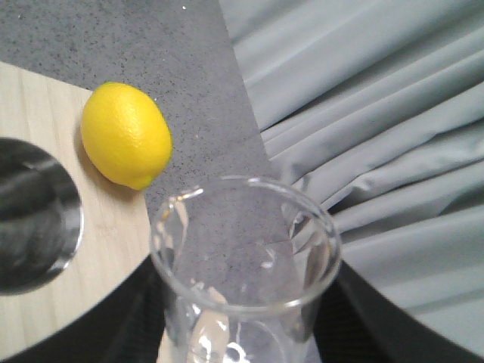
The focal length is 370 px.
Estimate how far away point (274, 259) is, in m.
0.13
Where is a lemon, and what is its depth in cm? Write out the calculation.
Pixel: (125, 131)
Edge pixels: (87, 100), (163, 169)
Size in the image = √((163 − 87)² + (169 − 100)²) = 103 px
Physical size ≈ 7.7 cm
Distance from the camera = focal length × physical size / size in the image = 370 × 7.7 / 103 = 27.7 cm
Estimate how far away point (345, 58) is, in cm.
59.5
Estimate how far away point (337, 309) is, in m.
0.09
